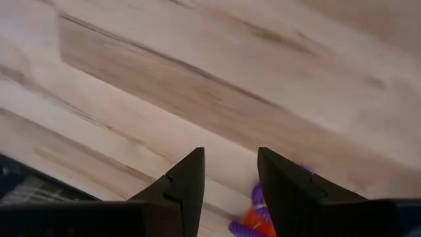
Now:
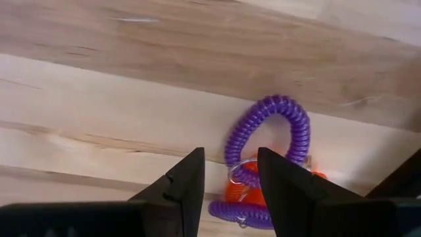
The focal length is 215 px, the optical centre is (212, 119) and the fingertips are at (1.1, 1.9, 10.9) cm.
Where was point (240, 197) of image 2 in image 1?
[253, 226]
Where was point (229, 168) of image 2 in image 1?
[251, 203]
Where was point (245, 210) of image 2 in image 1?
[257, 234]
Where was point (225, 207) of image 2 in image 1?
[242, 229]
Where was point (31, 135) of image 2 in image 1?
[130, 142]
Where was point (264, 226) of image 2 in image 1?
out of view
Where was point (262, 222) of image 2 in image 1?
out of view
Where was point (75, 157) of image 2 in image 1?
[149, 162]
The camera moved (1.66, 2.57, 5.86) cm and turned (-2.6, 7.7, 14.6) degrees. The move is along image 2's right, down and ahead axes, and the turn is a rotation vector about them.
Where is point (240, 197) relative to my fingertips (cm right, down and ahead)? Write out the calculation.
In image 1: (253, 226)
Lens distortion: small
Corrected for the turn = (253, 226) rotated by (2.6, -7.7, -14.6) degrees = (247, 202)
Shift in x = 247 - 240 = 7 px, too small to triangulate
Depth ≈ 15.4 cm
Right of the camera = (x - centre x) * depth / focal length = (240 - 212) * 15.4 / 215 = 2.0 cm
Down from the camera = (y - centre y) * depth / focal length = (197 - 119) * 15.4 / 215 = 5.6 cm
Offset = (right, down, depth) - fingertips = (2.0, 5.6, 15.4) - (1.1, 1.9, 10.9) = (0.9, 3.7, 4.5) cm
Would closing now pinch that exact spot? no
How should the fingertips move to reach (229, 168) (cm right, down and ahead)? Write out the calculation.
In image 1: (251, 203)
Lens distortion: small
Corrected for the turn = (251, 203) rotated by (2.6, -7.7, -14.6) degrees = (240, 182)
Shift in y = 182 - 168 = 14 px
Pixels from centre = 182 - 119 = 63 px
Depth = (focal length * move down - pixels from centre * move ahead) / shift = (215 * 2.57 - 63 * 5.86) / 14 = (552.55 - 369.18) / 14 = 183.37 / 14 = 13.1 cm
Right of the camera = (x - centre x) * depth / focal length = (229 - 212) * 13.1 / 215 = 1.0 cm
Down from the camera = (y - centre y) * depth / focal length = (168 - 119) * 13.1 / 215 = 3.0 cm
Offset = (right, down, depth) - fingertips = (1.0, 3.0, 13.1) - (1.1, 1.9, 10.9) = (-0.1, 1.1, 2.2) cm
Would closing now pinch that exact spot? no
